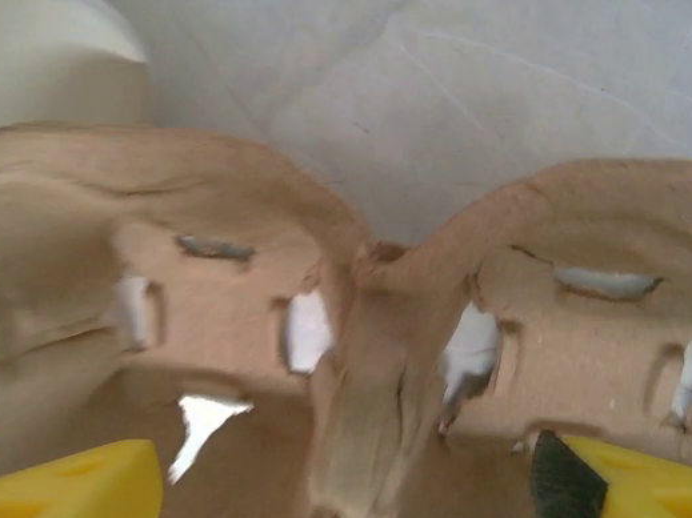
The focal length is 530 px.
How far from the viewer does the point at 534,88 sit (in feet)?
0.393

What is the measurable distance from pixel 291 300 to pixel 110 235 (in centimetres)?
5.3

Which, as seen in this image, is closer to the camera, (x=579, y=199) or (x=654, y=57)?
(x=579, y=199)

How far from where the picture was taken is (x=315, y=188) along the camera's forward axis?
0.090 metres

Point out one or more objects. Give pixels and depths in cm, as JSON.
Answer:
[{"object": "brown pulp cup carrier", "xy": [226, 253], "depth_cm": 14.3}]

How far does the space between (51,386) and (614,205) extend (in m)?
0.134

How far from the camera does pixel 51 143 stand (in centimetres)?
9.5

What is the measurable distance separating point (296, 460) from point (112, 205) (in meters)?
0.079

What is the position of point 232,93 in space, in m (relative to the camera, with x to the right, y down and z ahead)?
(-0.029, -0.042, 0.134)

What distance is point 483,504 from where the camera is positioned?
122 mm

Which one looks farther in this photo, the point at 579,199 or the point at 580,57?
the point at 580,57

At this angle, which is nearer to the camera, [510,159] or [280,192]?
[280,192]

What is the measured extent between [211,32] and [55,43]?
0.154 feet

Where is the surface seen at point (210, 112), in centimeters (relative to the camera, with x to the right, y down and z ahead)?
(-3.5, -3.8, 13.6)

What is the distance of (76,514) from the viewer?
0.214 feet

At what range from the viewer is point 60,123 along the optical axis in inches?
3.74

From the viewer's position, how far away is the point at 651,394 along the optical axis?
12.8cm

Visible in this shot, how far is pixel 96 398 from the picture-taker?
0.474 feet
